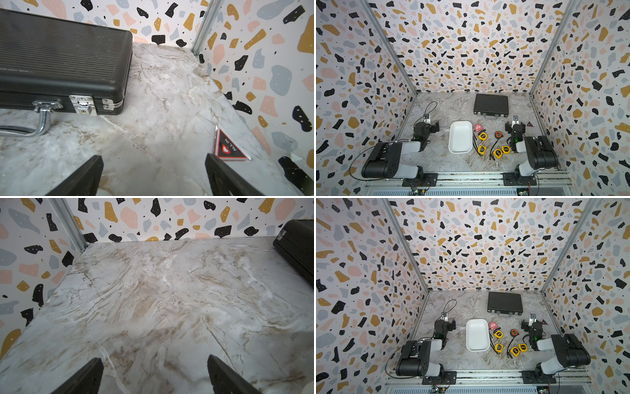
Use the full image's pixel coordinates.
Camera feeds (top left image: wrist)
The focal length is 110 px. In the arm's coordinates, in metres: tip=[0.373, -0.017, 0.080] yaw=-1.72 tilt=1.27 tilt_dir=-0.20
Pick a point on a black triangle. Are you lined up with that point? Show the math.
Black triangle: at (227, 147)
Going straight down, the gripper lands at: (146, 179)
Error right in the picture: about 0.136 m
Error up in the picture: about 0.047 m
Picture right, in the arm's axes = (cos(yaw), sin(yaw)) = (cos(-1.72), sin(-1.72)) = (-0.149, -0.989)
Picture up, in the arm's axes = (-sin(yaw), cos(yaw)) = (0.989, -0.149)
Move = error right * picture right + error up * picture up = 0.136 * (-0.149, -0.989) + 0.047 * (0.989, -0.149) = (0.026, -0.142) m
Goal = tip + move = (0.373, -0.017) + (0.026, -0.142) = (0.399, -0.159) m
Length of the move = sqrt(0.026^2 + (-0.142)^2) = 0.144 m
Lined up (within 0.02 m)? 0.144 >= 0.02, so no
